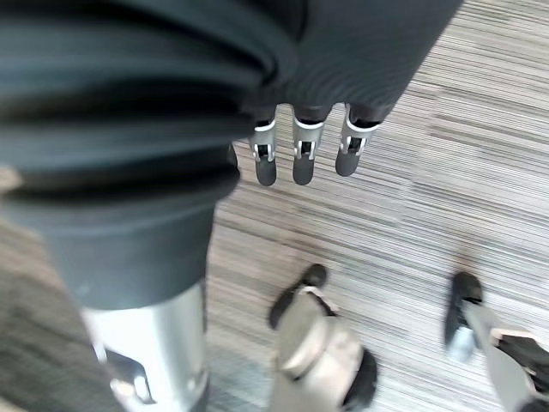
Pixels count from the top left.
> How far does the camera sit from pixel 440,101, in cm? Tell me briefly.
Seen from the camera, pixel 440,101 lies at a depth of 56.1cm.
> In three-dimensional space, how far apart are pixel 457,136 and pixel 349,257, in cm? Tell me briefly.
As the crow flies, pixel 457,136 to pixel 349,257 is 35.2cm.
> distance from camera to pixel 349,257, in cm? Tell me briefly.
Along the camera's viewing axis, pixel 349,257 is 60.7cm out.
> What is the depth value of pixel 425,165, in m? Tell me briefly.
Seen from the camera, pixel 425,165 lies at a depth of 0.579m.
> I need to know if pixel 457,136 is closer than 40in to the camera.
yes
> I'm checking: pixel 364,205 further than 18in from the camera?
yes
